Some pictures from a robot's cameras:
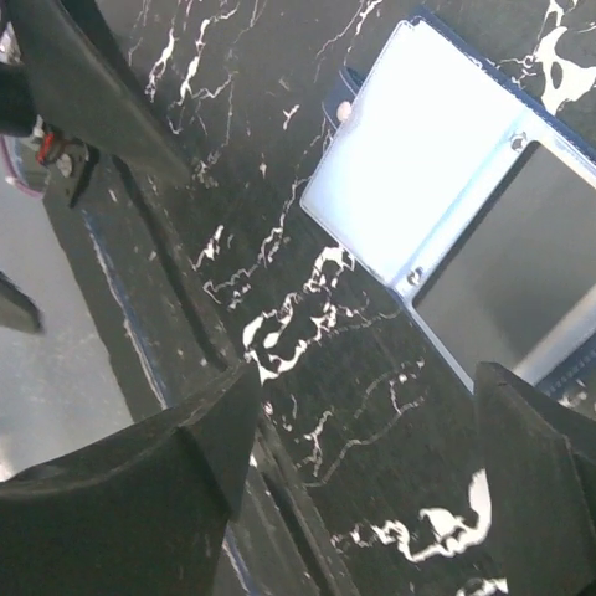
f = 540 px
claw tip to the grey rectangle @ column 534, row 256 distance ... 0.086m
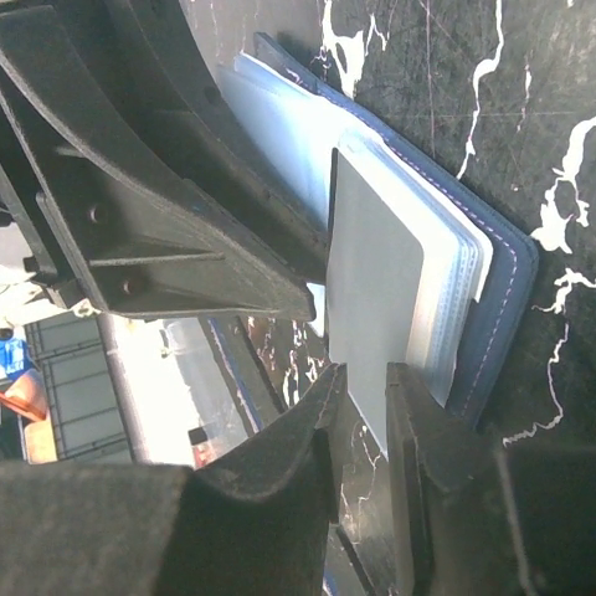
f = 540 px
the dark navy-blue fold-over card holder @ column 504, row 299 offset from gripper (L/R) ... right 0.031m
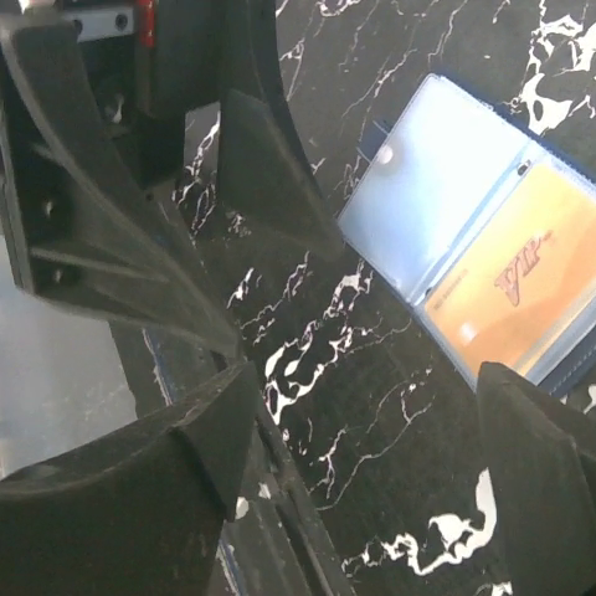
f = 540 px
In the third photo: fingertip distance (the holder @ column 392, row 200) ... 0.142m
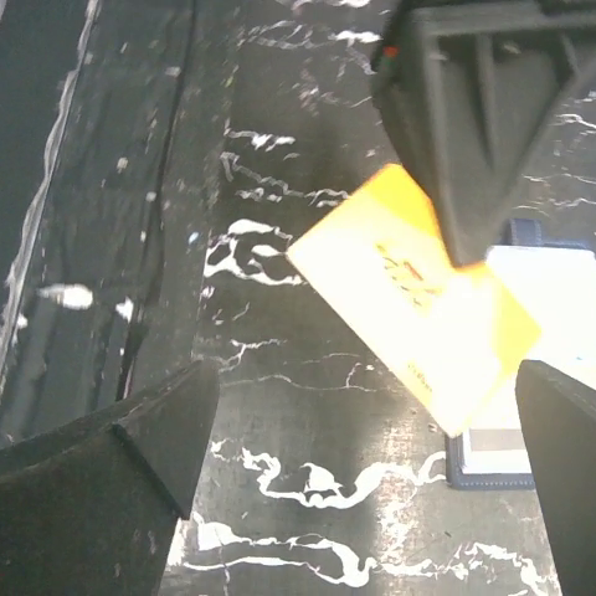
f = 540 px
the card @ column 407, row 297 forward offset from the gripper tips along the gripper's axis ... 0.040m
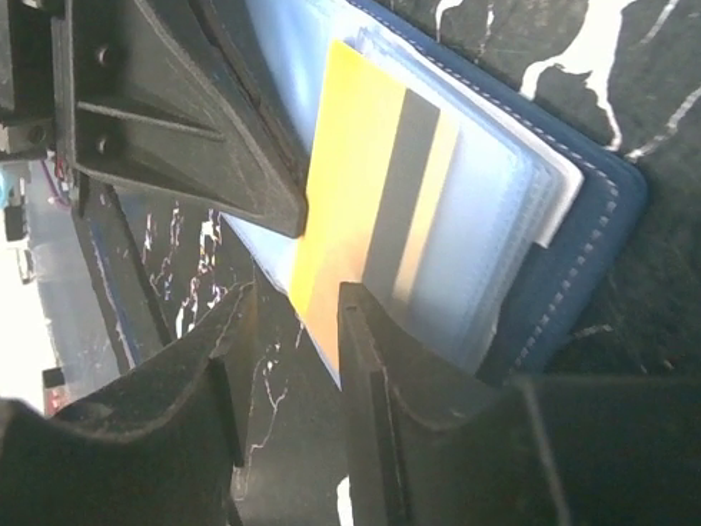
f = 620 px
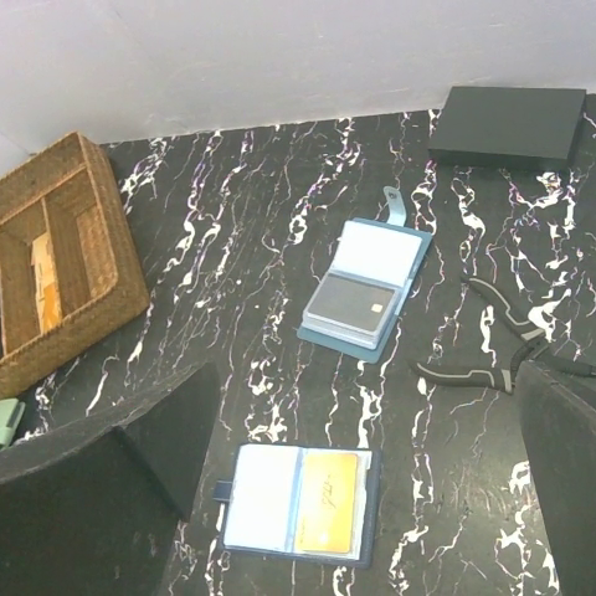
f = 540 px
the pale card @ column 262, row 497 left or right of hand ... left
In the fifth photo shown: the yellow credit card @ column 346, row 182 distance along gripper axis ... 0.027m
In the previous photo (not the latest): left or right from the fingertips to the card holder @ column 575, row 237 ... right
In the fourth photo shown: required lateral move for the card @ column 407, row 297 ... right
